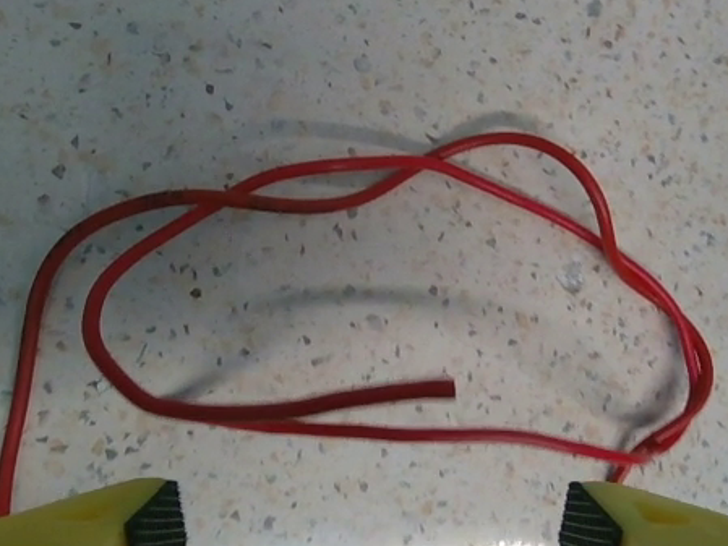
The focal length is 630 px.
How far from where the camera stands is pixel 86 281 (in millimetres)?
135

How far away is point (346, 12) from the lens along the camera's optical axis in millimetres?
148

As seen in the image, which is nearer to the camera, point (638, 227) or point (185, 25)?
point (185, 25)

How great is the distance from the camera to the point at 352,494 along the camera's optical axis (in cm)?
15.4

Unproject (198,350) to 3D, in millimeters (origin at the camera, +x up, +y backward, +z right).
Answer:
(-18, -142, -37)

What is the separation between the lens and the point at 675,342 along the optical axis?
7.04 inches

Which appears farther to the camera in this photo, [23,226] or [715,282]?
[715,282]

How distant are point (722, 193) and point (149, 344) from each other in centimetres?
16.1

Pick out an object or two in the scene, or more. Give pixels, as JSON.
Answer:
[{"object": "red cables", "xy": [396, 185]}]

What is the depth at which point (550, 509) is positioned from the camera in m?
0.17

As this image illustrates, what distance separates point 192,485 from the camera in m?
0.14

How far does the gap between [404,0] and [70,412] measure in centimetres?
12.1

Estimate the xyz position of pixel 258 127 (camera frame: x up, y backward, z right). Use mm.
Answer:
(33, -143, -24)

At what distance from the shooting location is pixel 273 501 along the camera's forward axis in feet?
0.49

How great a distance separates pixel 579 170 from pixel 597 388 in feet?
0.20

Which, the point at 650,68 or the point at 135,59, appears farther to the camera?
the point at 650,68

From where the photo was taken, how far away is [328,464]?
15.2cm

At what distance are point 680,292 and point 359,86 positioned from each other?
4.24 inches
